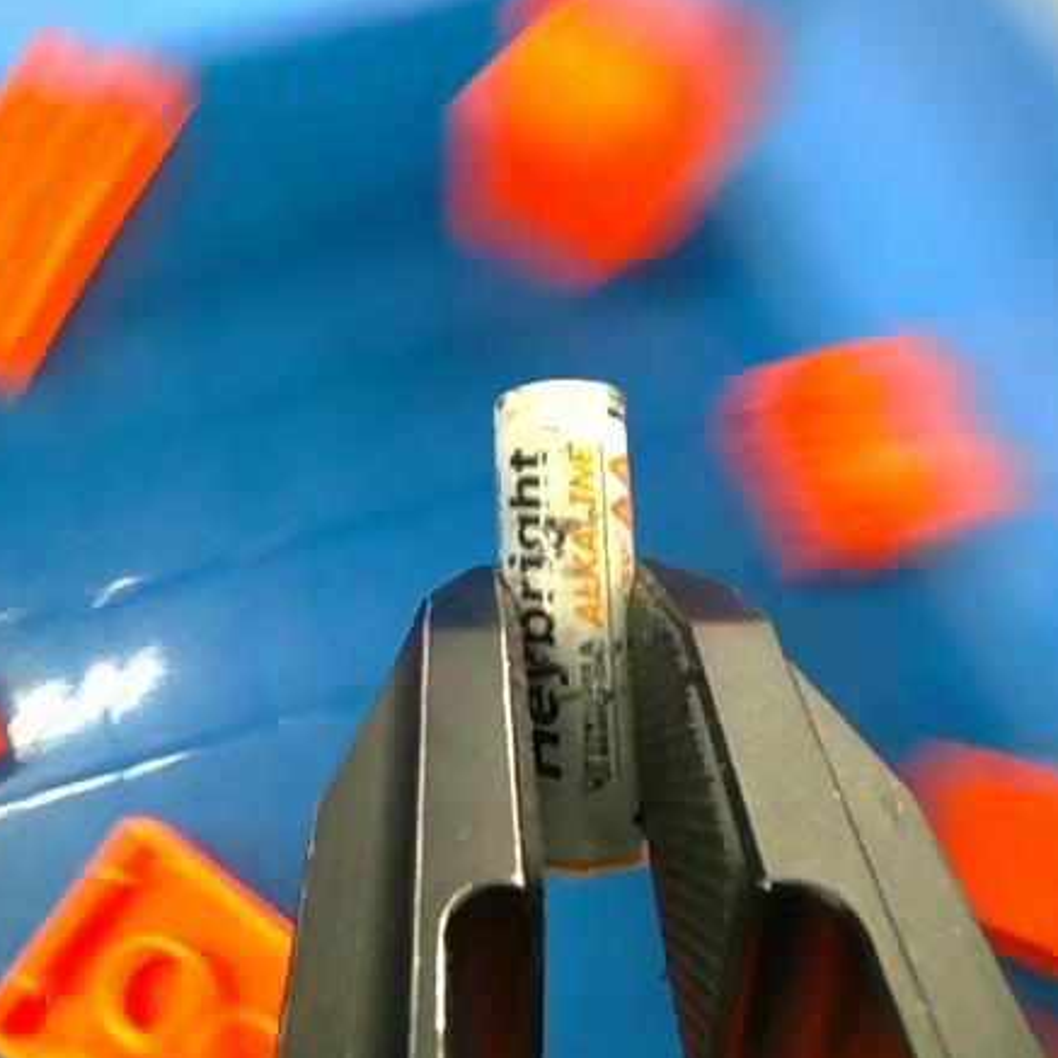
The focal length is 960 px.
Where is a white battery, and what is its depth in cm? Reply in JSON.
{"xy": [567, 606], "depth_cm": 8.8}
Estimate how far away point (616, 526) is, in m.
0.094
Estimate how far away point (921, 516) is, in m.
0.142
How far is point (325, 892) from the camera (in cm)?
6.3
